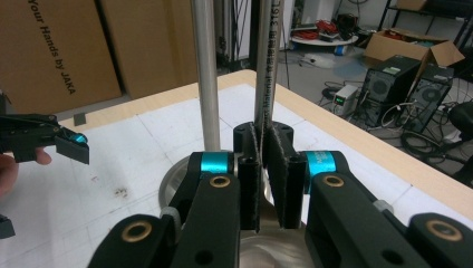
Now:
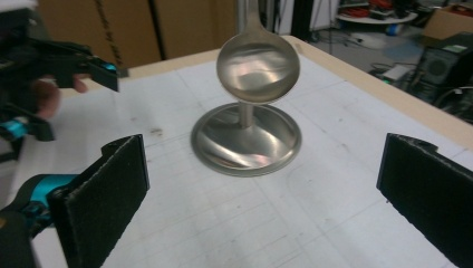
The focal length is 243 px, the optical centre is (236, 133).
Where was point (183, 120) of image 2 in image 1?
[149, 175]
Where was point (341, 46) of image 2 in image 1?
[297, 66]
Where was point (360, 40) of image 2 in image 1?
[313, 60]
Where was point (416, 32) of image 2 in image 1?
[359, 53]
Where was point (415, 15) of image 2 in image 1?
[357, 37]
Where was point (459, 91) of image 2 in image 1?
[399, 107]
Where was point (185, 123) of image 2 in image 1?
[152, 179]
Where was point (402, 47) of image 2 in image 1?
[349, 66]
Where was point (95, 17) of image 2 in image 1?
[43, 44]
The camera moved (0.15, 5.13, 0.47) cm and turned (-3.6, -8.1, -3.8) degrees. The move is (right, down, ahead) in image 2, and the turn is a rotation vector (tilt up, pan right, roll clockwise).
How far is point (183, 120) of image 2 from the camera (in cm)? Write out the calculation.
Match in image 1: (149, 175)
Lens distortion: small
Corrected for the turn = (149, 175) rotated by (3.6, 8.1, 3.8) degrees = (185, 154)
Shift in y = 154 - 120 = 34 px
Pixels from centre = 154 - 133 = 21 px
Depth = (focal length × move down - pixels from centre × move ahead) / shift = (243 × 5.13 - 21 × 0.47) / 34 = (1246.59 - 9.87) / 34 = 1236.72 / 34 = 36.4 cm
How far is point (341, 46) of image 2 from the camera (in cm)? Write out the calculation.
Match in image 1: (297, 66)
Lens distortion: small
Corrected for the turn = (297, 66) rotated by (3.6, 8.1, 3.8) degrees = (342, 51)
Shift in y = 51 - 46 = 5 px, too small to triangulate
Estimated depth ≈ 226.2 cm
